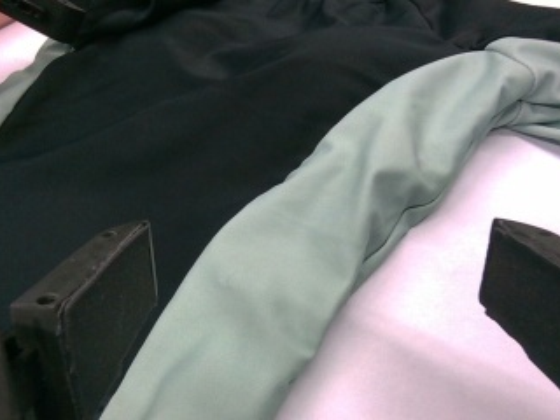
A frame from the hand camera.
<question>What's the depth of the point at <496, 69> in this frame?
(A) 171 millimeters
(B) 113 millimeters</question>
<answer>(A) 171 millimeters</answer>
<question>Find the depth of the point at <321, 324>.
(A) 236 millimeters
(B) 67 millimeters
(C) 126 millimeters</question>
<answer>(C) 126 millimeters</answer>
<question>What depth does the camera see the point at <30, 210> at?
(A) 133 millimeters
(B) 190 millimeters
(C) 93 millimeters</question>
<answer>(B) 190 millimeters</answer>
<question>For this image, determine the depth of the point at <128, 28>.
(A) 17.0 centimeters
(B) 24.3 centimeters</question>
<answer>(B) 24.3 centimeters</answer>
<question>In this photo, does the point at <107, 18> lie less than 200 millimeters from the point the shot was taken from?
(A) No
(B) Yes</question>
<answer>(A) No</answer>
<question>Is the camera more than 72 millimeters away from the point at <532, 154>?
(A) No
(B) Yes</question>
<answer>(B) Yes</answer>
